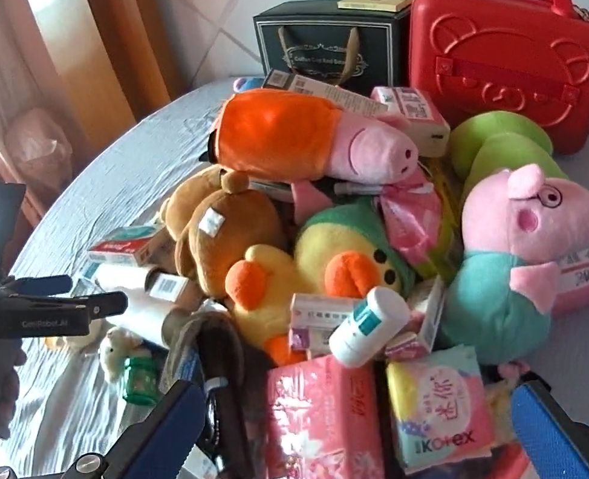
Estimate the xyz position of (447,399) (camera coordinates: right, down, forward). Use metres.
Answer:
(0.108, 0.115, 0.233)

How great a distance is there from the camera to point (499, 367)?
27.1 cm

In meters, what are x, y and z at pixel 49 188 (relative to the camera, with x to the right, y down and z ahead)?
(-1.003, -0.226, 1.267)

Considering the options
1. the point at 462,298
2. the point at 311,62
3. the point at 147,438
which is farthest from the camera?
the point at 311,62

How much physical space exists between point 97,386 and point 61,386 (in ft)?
0.22

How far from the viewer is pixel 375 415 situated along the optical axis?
0.843ft

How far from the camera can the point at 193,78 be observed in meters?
0.93

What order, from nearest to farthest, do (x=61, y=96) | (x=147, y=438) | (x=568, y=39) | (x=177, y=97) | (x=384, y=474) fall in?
(x=147, y=438), (x=384, y=474), (x=568, y=39), (x=177, y=97), (x=61, y=96)

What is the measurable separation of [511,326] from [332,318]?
0.14 m

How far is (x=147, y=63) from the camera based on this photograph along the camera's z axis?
31.54 inches

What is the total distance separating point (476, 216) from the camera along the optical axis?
0.28 m

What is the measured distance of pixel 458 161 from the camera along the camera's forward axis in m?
0.42

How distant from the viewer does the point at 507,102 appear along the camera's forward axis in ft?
1.45

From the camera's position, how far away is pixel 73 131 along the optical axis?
1.22 m

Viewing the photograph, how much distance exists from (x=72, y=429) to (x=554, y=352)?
0.55 meters

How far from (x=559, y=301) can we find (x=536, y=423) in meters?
0.28

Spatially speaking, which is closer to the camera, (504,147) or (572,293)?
(572,293)

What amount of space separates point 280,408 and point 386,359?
0.308ft

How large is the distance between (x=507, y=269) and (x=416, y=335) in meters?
0.10

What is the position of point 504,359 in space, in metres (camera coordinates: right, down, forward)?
(0.175, 0.100, 0.266)

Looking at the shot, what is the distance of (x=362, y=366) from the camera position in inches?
10.67

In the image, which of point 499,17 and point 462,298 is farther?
point 499,17

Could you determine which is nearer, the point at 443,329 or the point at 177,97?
the point at 443,329
